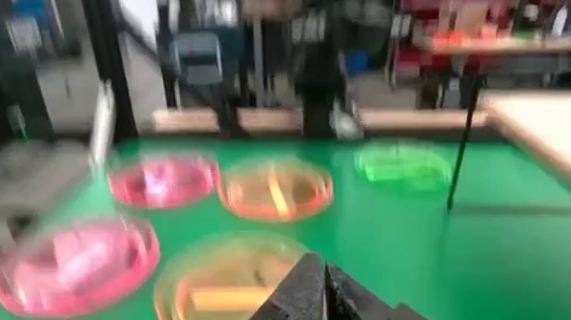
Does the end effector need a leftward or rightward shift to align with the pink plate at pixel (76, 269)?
left
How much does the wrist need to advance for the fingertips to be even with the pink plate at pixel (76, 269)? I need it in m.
0.252
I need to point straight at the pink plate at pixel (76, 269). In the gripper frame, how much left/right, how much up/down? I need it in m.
0.218 left, 0.151 down
